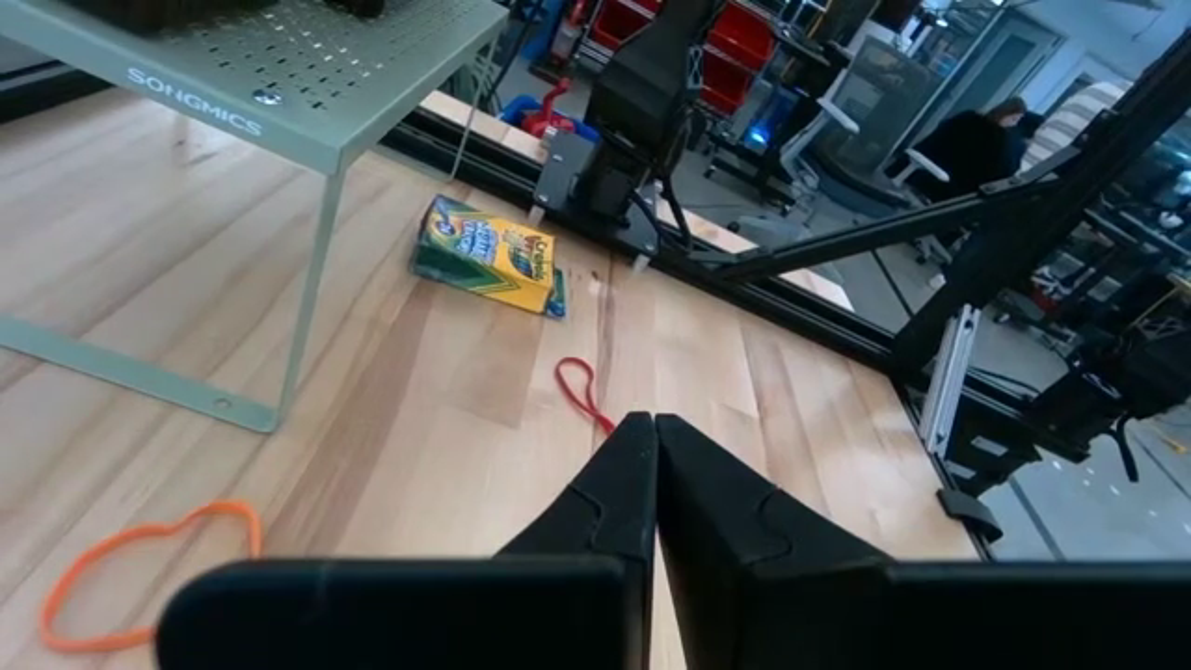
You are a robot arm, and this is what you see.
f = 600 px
How long would the box be if I held it up to a ruler? Round it. 4 inches
